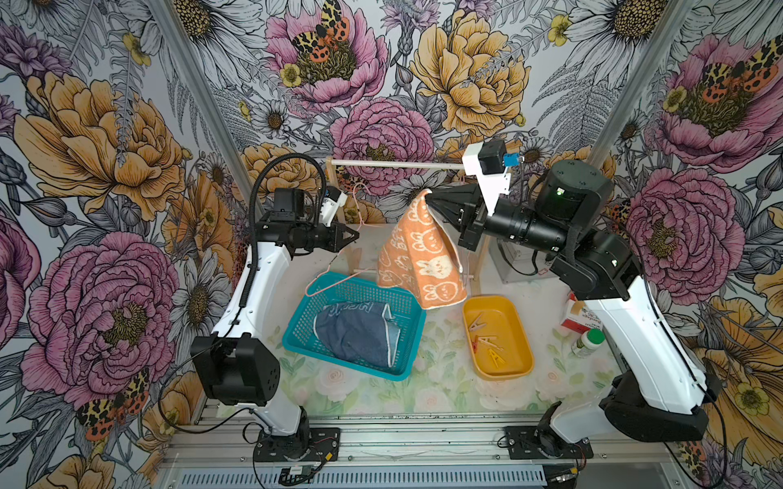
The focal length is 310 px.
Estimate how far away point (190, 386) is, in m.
0.834
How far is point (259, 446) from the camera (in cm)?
74.7
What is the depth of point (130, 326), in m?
0.650
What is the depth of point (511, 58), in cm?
82.6
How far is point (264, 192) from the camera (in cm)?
115.2
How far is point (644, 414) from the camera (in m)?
0.418
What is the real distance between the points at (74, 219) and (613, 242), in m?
0.845
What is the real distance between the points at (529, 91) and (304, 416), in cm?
102.8
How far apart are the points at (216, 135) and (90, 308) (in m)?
0.592
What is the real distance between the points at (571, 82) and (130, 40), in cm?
107.0
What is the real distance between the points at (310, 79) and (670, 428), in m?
1.036
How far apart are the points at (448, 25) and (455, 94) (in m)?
0.169
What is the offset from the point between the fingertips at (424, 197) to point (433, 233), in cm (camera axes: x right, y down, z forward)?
1.7, 5.4, 3.0
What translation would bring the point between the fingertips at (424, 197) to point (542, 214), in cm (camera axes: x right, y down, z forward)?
14.0, 3.8, -8.9
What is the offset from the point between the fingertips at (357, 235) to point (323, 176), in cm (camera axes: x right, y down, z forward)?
-5.8, -12.2, -12.4
